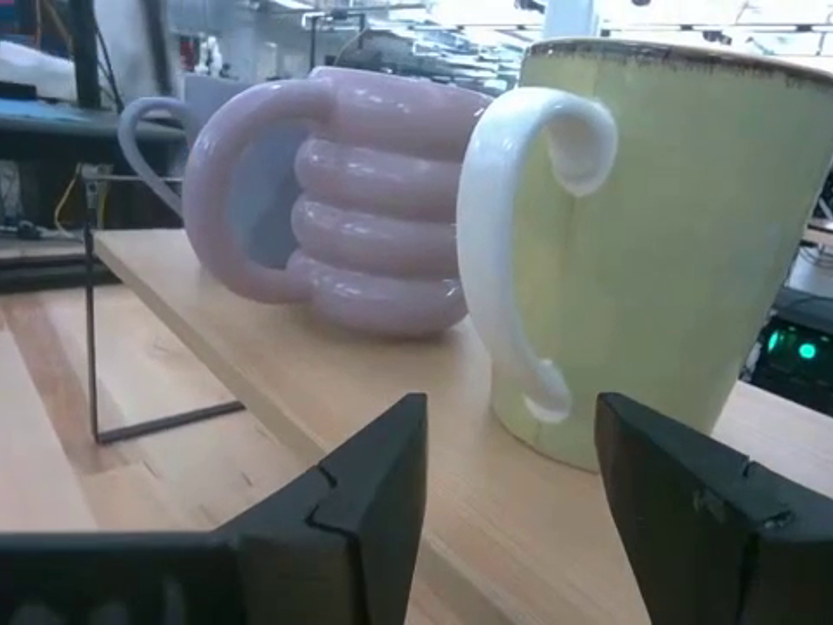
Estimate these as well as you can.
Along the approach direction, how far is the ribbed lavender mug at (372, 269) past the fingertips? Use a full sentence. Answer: In the pointing direction, the distance still to close between the jaws and the ribbed lavender mug is 127 mm.
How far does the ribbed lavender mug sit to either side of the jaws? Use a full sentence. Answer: The arm's lateral step to align the jaws with the ribbed lavender mug is 46 mm left.
